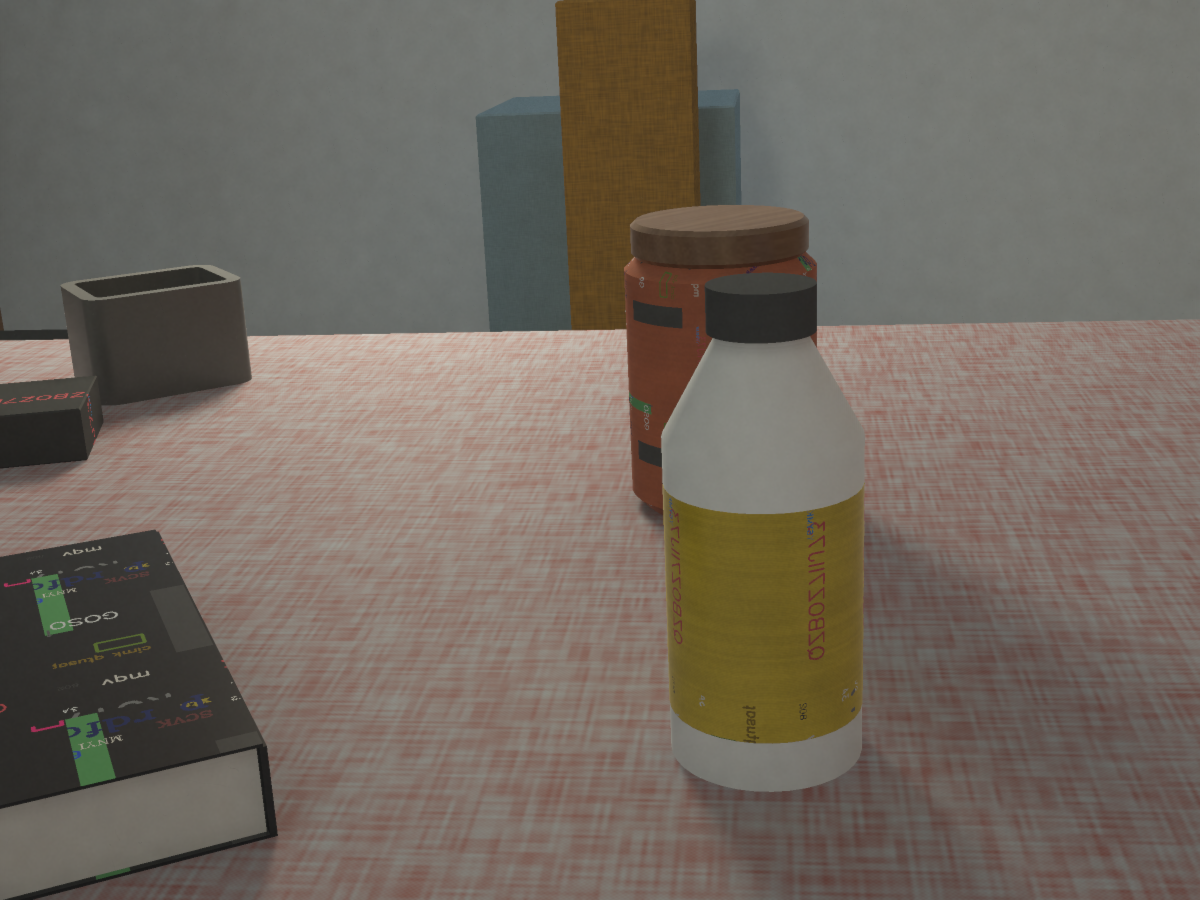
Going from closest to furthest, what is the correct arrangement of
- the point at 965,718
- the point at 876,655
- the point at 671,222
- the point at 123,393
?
the point at 965,718
the point at 876,655
the point at 671,222
the point at 123,393

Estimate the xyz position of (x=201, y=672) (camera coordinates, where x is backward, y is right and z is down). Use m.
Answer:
(-0.441, -0.117, 0.065)

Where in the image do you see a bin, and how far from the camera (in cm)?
[158,332], 85.1 cm

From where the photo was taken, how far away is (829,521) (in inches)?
15.66

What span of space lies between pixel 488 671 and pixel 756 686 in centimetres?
12.1

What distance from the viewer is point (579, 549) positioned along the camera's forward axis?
60.2 cm

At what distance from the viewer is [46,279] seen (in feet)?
14.68

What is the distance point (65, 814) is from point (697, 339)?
0.31 m

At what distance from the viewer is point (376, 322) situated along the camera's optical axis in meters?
4.25

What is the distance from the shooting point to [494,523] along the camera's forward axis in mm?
635

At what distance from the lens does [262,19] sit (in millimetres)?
4060

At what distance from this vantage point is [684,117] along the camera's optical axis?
8.759ft

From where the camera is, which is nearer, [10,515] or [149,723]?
[149,723]

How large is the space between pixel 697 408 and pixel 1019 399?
426mm

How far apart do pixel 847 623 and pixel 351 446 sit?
1.293 feet

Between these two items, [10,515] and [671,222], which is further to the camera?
[10,515]

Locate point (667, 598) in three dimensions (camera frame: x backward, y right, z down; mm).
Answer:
(-426, 19, 42)

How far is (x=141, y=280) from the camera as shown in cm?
90.5
